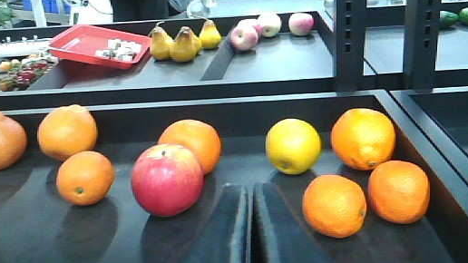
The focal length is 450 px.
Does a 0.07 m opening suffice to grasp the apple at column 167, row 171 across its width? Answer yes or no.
No
